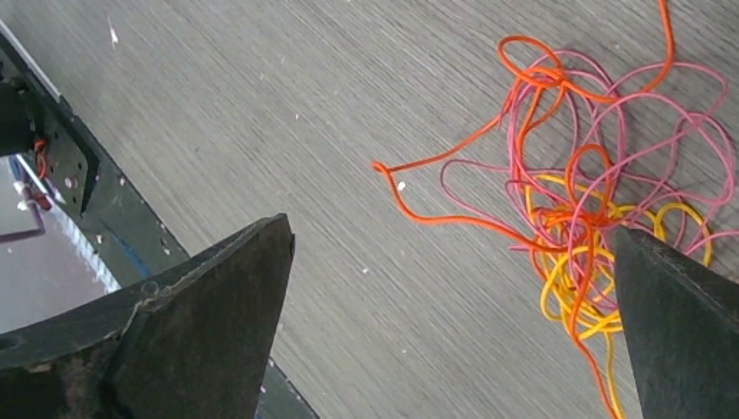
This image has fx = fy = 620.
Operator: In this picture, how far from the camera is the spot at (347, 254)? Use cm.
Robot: roughly 36.6 cm
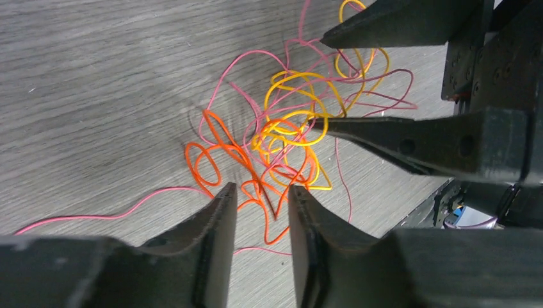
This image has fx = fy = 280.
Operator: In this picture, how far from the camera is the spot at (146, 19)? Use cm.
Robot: roughly 13.6 cm
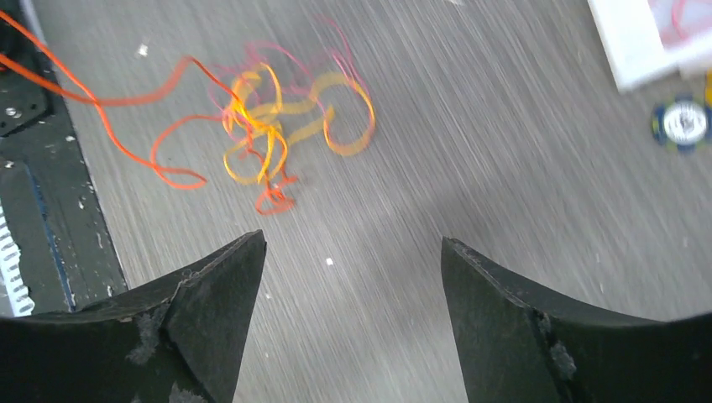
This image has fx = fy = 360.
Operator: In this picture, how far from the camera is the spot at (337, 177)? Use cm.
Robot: roughly 30.8 cm
